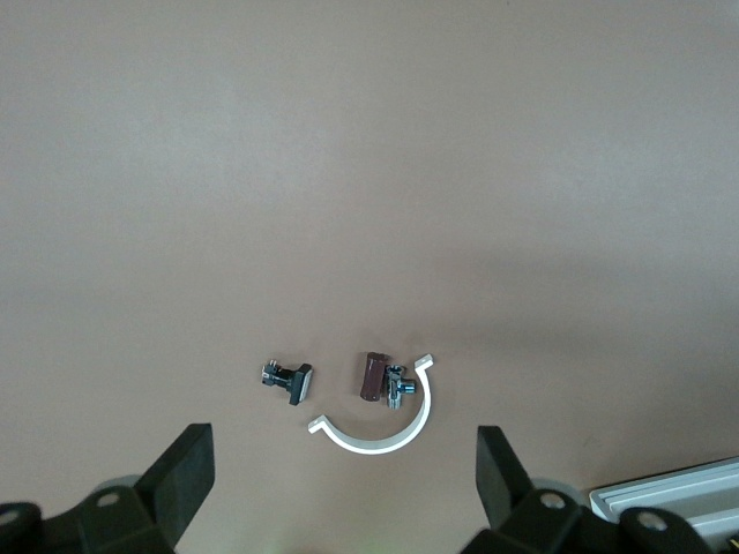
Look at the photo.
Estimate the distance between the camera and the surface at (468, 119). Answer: 562 mm
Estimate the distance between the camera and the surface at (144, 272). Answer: 596 mm
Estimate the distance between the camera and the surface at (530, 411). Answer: 639 mm
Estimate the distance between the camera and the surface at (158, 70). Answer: 548 mm
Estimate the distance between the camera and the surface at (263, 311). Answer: 608 mm
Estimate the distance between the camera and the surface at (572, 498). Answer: 107 mm
